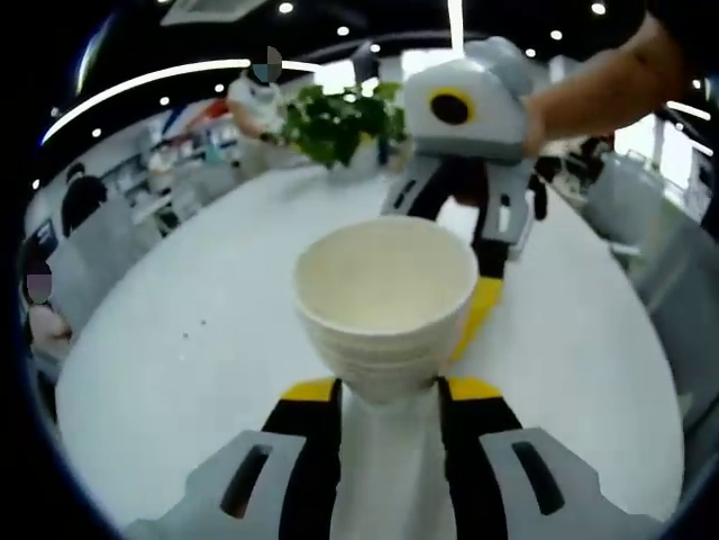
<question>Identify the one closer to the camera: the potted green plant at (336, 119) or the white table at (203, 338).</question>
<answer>the white table</answer>
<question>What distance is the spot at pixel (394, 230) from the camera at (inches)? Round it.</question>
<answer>4 in</answer>
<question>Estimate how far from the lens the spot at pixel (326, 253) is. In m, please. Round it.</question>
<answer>0.10 m</answer>
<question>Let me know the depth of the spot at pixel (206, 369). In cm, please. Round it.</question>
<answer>19 cm</answer>
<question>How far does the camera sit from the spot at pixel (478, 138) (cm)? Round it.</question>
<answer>12 cm</answer>
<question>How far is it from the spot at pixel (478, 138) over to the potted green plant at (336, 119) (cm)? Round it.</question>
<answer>48 cm</answer>
